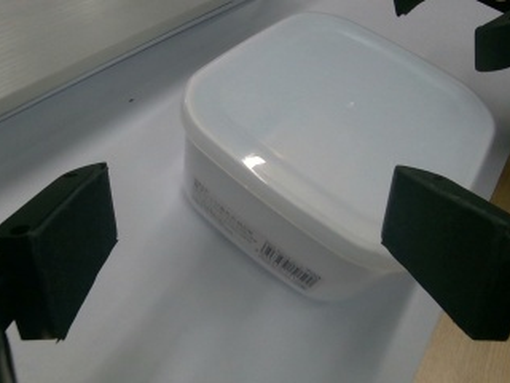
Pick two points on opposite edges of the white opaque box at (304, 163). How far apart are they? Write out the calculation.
True size ≈ 12.7 cm
Endpoints: (237, 245), (400, 49)
Size in the image = √((400 − 237)² + (245 − 49)²) = 255 px
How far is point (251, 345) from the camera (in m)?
0.15
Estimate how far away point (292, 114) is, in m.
0.13
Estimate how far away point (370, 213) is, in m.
0.11
